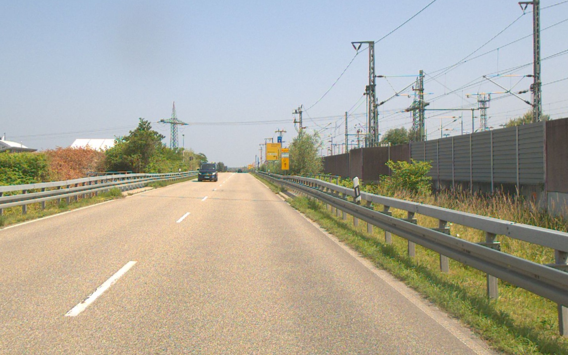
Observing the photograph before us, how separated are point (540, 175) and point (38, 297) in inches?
746

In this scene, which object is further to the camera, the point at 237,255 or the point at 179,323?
the point at 237,255

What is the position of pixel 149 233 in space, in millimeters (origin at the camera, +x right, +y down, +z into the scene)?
(-3170, 1250, 15553)

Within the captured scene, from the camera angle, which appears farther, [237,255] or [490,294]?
[237,255]

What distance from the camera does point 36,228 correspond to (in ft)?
53.4

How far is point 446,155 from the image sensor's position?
33532mm

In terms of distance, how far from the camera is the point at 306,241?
14.4 m

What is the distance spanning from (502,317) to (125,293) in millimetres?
4385

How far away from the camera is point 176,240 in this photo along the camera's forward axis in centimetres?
1422

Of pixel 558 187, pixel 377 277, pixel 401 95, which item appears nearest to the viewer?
pixel 377 277

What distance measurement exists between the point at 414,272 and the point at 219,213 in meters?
13.9

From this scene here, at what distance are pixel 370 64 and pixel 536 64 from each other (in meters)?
12.5

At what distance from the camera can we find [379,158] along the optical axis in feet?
151

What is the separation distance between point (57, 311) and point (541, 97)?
162ft

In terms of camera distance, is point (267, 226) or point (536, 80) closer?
point (267, 226)

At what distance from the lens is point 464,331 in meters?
6.58

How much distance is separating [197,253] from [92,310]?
5058 millimetres

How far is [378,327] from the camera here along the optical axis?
260 inches

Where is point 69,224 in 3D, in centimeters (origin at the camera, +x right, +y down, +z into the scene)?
(-568, 118, 1741)

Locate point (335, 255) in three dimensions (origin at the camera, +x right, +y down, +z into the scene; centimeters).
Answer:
(92, 134, 1214)

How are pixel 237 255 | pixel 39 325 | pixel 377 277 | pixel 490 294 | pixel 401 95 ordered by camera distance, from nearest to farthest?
1. pixel 39 325
2. pixel 490 294
3. pixel 377 277
4. pixel 237 255
5. pixel 401 95

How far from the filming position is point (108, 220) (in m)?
18.6

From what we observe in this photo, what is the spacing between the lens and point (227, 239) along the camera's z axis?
14455 mm
